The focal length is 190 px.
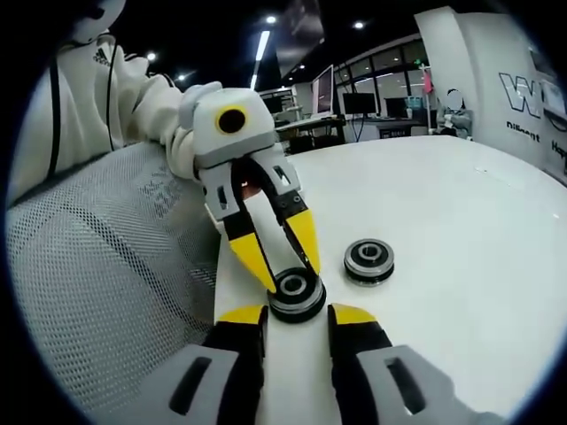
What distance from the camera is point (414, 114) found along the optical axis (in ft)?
6.152

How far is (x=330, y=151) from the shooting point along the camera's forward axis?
1.903 feet

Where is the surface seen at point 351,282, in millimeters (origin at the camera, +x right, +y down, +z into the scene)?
(49, 54, 142)

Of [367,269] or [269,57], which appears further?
[269,57]

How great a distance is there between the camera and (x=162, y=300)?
12.4cm

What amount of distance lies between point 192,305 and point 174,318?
0.033 m

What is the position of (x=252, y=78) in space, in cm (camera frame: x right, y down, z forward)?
(-99.4, -346.5, 365.8)

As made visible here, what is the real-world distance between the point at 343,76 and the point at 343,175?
502.1 centimetres

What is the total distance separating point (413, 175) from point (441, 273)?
0.819 feet

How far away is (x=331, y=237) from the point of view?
19.9 cm

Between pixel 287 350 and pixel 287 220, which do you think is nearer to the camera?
pixel 287 350

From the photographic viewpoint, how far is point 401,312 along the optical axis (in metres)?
0.105

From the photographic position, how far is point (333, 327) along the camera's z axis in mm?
83

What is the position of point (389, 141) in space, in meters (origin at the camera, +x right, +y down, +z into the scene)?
(0.389, -0.304, 0.632)

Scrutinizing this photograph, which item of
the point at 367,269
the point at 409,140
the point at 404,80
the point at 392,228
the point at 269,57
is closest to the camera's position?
the point at 367,269

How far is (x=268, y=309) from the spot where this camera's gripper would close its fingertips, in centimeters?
2.6

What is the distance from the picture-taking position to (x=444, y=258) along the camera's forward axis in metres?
0.131

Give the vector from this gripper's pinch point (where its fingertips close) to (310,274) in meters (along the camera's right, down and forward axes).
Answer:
(0.010, -0.020, 0.008)

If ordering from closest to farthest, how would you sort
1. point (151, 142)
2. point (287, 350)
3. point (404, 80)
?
point (287, 350)
point (151, 142)
point (404, 80)

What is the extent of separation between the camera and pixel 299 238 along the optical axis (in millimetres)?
132

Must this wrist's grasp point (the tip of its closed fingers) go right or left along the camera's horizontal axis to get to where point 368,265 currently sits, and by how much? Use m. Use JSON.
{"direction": "right", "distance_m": 0.055}

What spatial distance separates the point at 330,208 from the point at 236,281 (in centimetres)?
15.7

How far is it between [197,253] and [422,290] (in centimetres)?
24.8

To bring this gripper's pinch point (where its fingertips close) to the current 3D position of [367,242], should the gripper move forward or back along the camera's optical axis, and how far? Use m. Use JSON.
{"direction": "forward", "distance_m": 0.026}

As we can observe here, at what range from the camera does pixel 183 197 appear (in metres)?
0.250

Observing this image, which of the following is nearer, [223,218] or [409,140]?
[223,218]

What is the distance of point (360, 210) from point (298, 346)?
18.5 centimetres
